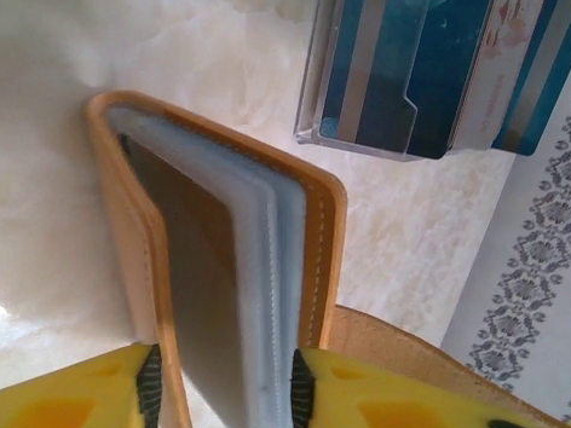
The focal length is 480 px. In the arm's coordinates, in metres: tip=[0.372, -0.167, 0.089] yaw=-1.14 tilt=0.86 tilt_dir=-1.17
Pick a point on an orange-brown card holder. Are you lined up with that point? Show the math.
Orange-brown card holder: pixel (207, 253)
Spot straight below the gripper: (34, 237)
Gap right in the picture ≈ 0.012 m
Gap up in the picture ≈ 0.016 m, after correcting for the viewing angle (in raw pixels, the point is below the landing spot)
Picture right, in the arm's axes = (cos(yaw), sin(yaw)) = (cos(-1.14), sin(-1.14)) = (0.418, -0.909)
Picture up, in the arm's axes = (-sin(yaw), cos(yaw)) = (0.909, 0.418)
Move = gap right × picture right + gap up × picture up = 0.012 × (0.418, -0.909) + 0.016 × (0.909, 0.418) = (0.020, -0.004) m
Target = tip + move = (0.372, -0.167) + (0.020, -0.004) = (0.392, -0.171) m
Distance to move = √(0.020² + (-0.004)²) = 0.02040 m
Lined up (within 0.02 m)? 0.02040 ≥ 0.02, so no
